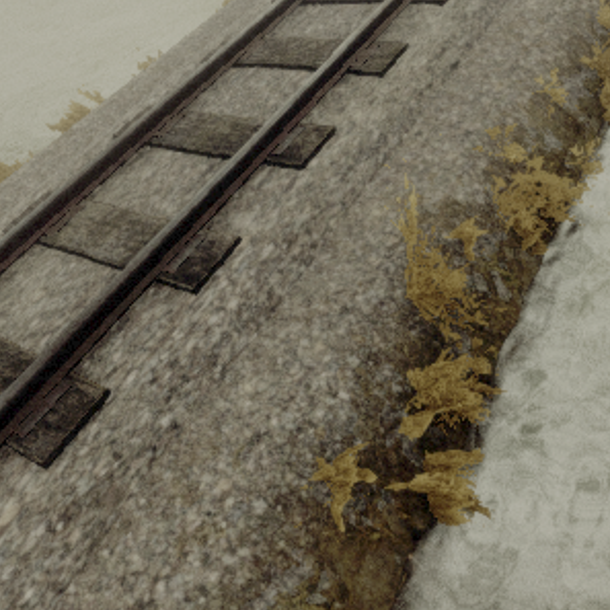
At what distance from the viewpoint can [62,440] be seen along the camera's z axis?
4.42 meters

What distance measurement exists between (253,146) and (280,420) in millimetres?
2506

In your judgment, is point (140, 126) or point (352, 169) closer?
point (352, 169)

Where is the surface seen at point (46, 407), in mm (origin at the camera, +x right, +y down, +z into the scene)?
(-1613, 613, 4647)

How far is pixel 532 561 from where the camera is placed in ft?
12.6

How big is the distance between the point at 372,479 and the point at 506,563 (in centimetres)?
96

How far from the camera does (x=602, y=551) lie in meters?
3.73

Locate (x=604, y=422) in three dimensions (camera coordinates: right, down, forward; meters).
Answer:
(1.96, 0.75, 4.19)

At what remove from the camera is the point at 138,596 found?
3.80 meters

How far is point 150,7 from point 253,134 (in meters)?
8.31

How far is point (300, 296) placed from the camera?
477 cm

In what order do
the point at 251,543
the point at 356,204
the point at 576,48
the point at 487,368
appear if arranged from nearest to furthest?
1. the point at 251,543
2. the point at 487,368
3. the point at 356,204
4. the point at 576,48

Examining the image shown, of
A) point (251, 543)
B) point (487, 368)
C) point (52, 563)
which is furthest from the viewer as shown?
point (487, 368)

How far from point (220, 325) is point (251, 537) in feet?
4.79

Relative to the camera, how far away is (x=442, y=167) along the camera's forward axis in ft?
16.8

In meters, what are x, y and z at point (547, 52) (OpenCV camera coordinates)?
(2.30, -2.40, 5.72)

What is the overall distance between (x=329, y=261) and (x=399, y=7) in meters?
3.55

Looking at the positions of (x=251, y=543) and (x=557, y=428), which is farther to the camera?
(x=557, y=428)

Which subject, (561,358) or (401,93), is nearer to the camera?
(561,358)

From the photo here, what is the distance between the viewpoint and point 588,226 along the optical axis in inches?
204

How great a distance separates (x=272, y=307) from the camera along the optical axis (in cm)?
479

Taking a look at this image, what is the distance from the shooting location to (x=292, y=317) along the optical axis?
4674 mm

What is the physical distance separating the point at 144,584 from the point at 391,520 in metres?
1.34
